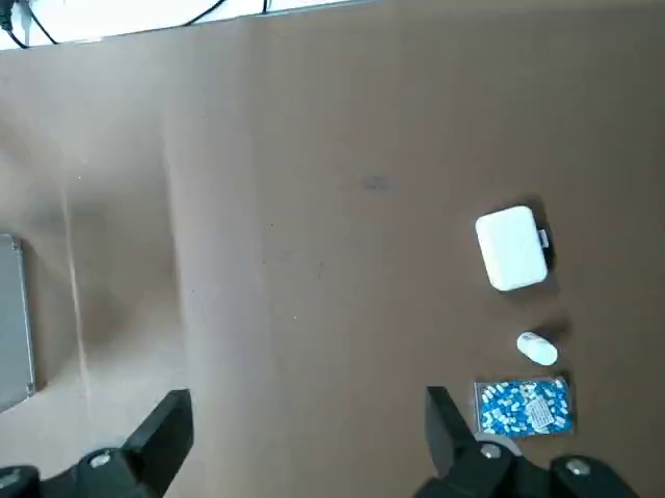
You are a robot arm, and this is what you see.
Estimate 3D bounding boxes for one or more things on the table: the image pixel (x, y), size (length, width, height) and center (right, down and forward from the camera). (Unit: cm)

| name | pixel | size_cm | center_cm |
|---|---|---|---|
| white cylinder | [537, 349] | [3.2, 3.0, 6.0] | [28.0, 13.6, 55.1] |
| white plastic box | [511, 244] | [10.7, 8.4, 3.3] | [25.0, -0.1, 56.2] |

